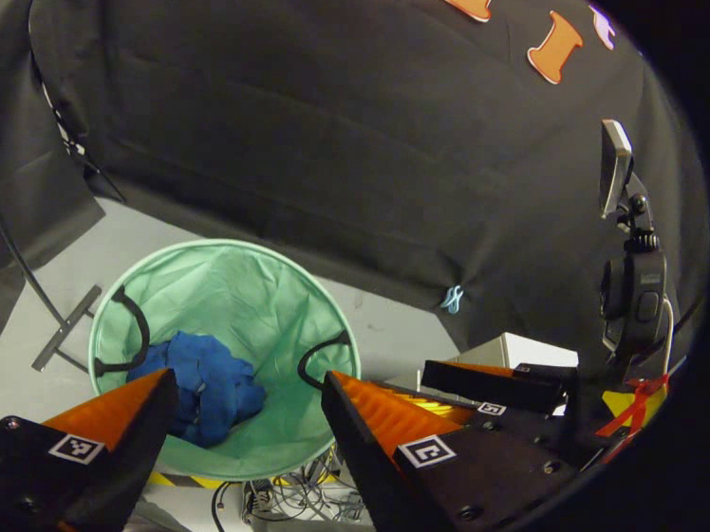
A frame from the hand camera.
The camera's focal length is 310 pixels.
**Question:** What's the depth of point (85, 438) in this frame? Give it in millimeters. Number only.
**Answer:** 57

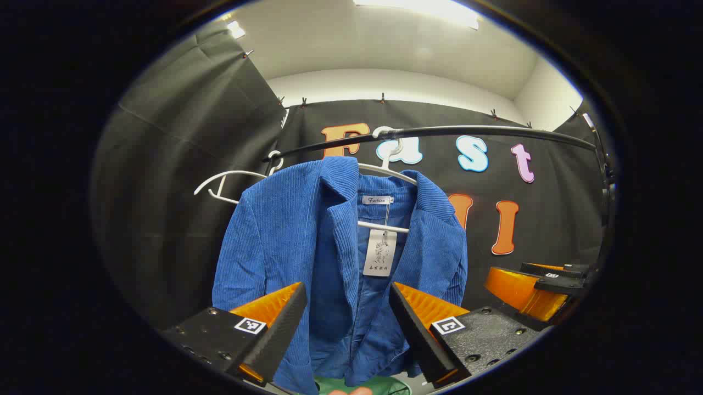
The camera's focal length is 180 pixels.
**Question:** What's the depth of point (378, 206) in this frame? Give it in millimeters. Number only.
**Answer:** 281

